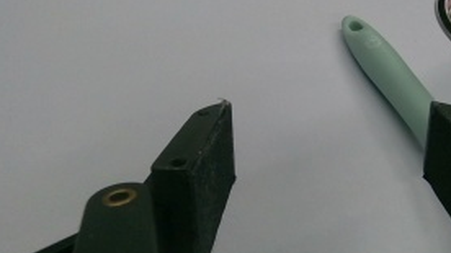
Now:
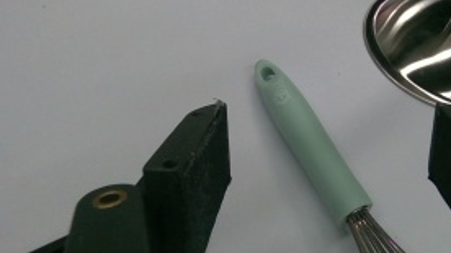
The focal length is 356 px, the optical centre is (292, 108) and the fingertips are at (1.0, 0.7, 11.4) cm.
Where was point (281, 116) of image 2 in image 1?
[372, 58]
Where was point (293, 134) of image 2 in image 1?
[384, 74]
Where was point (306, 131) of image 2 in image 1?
[397, 71]
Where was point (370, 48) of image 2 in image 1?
[443, 24]
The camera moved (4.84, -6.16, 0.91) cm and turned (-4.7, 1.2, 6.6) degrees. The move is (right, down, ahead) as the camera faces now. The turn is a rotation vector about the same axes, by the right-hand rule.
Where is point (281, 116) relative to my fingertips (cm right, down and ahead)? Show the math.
Same point in image 1: (372, 58)
Lens distortion: small
Without the rotation = (372, 58) rotated by (4.7, -1.2, -6.6) degrees = (357, 20)
Shift in y = 20 - 116 = -96 px
Pixels from centre = 20 - 108 = -88 px
Depth = (focal length × move down - pixels from centre × move ahead) / shift = (356 × (-6.16) - (-88) × 0.91) / (-96) = (-2192.96 - (-80.08)) / (-96) = -2112.88 / (-96) = 22.0 cm
Right of the camera = (x - centre x) × depth / focal length = (281 - 292) × 22.0 / 356 = -0.7 cm
Down from the camera = (y - centre y) × depth / focal length = (116 - 108) × 22.0 / 356 = 0.5 cm
From the fingertips = (right, down, depth) - fingertips = (-0.7, 0.5, 22.0) - (1.0, 0.7, 11.4) = (-1.7, -0.2, 10.6) cm
Would the fingertips close on that exact spot? no
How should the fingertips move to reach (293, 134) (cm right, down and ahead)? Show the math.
Same point in image 1: (384, 74)
Lens distortion: small
Without the rotation = (384, 74) rotated by (4.7, -1.2, -6.6) degrees = (371, 34)
Shift in y = 34 - 134 = -100 px
Pixels from centre = 34 - 108 = -74 px
Depth = (focal length × move down - pixels from centre × move ahead) / shift = (356 × (-6.16) - (-74) × 0.91) / (-100) = (-2192.96 - (-67.34)) / (-100) = -2125.62 / (-100) = 21.3 cm
Right of the camera = (x - centre x) × depth / focal length = (293 - 292) × 21.3 / 356 = 0.1 cm
Down from the camera = (y - centre y) × depth / focal length = (134 - 108) × 21.3 / 356 = 1.6 cm
From the fingertips = (right, down, depth) - fingertips = (0.1, 1.6, 21.3) - (1.0, 0.7, 11.4) = (-0.9, 0.9, 9.9) cm
Would the fingertips close on that exact spot? no
